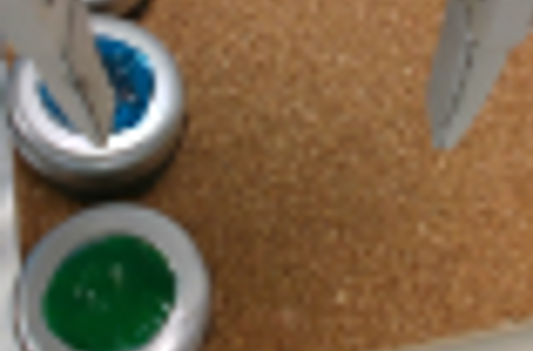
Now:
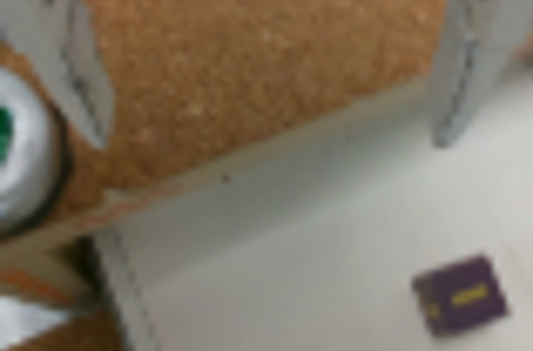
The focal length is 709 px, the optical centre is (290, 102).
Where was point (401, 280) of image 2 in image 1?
out of view
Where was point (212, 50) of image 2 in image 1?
[367, 236]
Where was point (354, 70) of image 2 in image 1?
[509, 290]
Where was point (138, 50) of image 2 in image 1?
[293, 220]
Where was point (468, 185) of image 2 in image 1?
out of view
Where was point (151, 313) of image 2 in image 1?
out of view
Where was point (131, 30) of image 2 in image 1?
[290, 197]
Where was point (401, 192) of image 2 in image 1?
out of view
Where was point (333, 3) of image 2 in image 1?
[495, 211]
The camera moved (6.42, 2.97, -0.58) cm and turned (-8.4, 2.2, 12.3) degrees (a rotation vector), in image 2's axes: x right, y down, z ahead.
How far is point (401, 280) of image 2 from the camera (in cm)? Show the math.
In image 1: out of view, so can't triangulate
Depth by eye ~ 41.1 cm
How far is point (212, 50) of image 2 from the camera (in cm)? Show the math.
In image 1: (367, 236)
Lens distortion: small
With the camera's turn undone = (367, 236) rotated by (8.4, -2.2, -12.3) degrees = (354, 115)
Shift in x = 354 - 212 = 142 px
Pixels from centre = 354 - 290 = 64 px
Depth = (focal length * move right - pixels from centre * move ahead) / shift = (709 * 6.42 - 64 * (-0.58)) / 142 = (4551.78 - (-37.12)) / 142 = 4588.9 / 142 = 32.3 cm
